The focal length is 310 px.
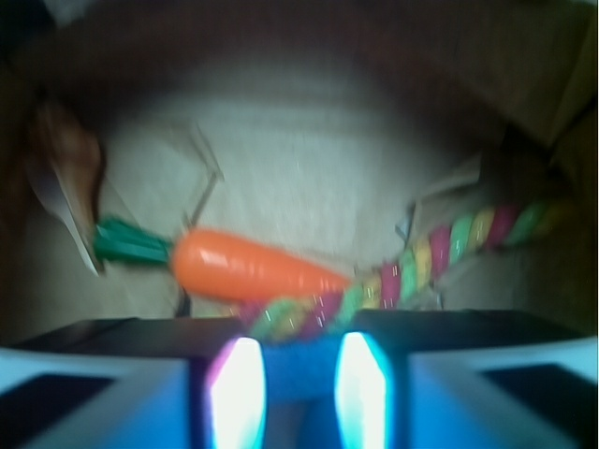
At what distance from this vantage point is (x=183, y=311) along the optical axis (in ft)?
0.47

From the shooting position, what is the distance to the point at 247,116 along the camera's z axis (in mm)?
161

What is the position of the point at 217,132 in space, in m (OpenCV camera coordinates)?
(-0.035, -0.050, 0.160)

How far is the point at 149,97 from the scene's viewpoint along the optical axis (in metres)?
0.16

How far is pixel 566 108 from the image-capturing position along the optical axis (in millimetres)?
83

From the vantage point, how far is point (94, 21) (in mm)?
119

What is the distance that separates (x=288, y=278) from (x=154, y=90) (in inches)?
4.79

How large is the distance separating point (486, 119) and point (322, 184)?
88 millimetres

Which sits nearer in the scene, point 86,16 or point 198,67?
point 86,16

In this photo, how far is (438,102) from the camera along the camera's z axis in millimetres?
152

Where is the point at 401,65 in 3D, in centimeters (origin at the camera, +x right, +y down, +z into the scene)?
(5.5, -7.7, 14.1)

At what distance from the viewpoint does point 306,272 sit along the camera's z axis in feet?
0.43

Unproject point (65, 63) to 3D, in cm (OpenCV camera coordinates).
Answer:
(-10.3, -7.8, 13.4)

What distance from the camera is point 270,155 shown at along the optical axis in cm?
15.9

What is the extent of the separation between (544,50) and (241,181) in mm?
126

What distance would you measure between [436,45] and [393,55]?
0.03m

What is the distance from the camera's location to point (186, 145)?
159 mm

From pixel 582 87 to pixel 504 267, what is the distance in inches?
3.75

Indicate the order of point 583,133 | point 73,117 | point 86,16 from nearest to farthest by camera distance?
point 583,133 → point 86,16 → point 73,117

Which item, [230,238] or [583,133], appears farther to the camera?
[230,238]

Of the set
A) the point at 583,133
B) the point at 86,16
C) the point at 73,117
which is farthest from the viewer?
the point at 73,117

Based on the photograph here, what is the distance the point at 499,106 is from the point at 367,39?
0.07 m

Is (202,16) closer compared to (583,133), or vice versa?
(583,133)
